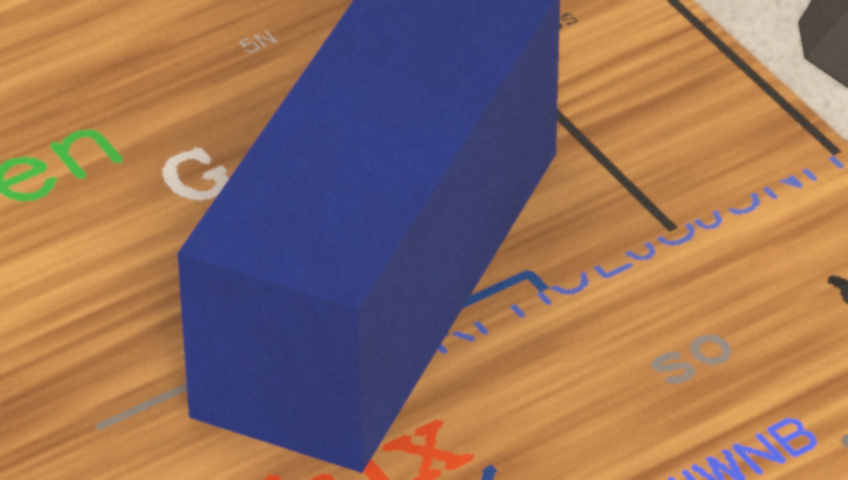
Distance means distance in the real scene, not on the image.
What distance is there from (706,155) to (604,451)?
0.344 feet

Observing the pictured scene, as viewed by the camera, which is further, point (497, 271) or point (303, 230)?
point (497, 271)

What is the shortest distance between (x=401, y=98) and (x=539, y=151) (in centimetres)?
6.1

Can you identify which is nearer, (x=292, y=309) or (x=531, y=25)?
(x=292, y=309)

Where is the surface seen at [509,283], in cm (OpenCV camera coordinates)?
(2.1, 1.0, 90.9)

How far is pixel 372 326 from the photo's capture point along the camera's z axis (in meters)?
0.841

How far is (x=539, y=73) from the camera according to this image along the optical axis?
2.980 feet

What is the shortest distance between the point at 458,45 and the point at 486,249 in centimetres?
5.2

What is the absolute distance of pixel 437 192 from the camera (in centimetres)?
85.8

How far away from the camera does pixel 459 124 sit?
0.871 metres

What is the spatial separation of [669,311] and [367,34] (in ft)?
0.322

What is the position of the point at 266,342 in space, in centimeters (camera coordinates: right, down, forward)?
(-3.5, 2.3, 84.8)

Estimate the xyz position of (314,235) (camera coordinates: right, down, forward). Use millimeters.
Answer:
(-25, -1, 844)

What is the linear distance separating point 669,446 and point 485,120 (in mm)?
87

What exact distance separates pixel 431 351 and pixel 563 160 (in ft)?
0.252

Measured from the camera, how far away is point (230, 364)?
0.858 metres

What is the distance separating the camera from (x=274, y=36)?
0.976m

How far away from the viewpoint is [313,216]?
849mm

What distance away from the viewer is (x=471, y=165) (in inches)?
34.53

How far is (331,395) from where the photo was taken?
33.50 inches
